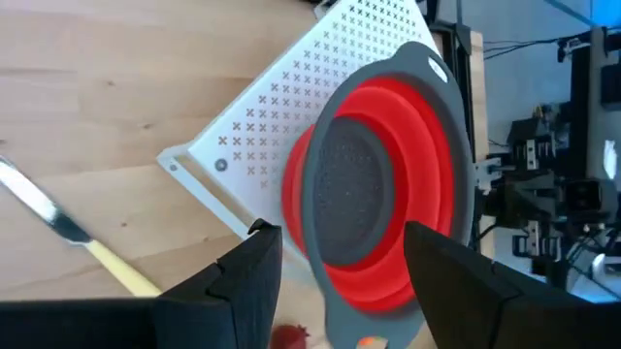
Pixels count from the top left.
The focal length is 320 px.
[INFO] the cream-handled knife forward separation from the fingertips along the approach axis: 14.8 centimetres.
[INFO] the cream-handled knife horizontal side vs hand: Left.
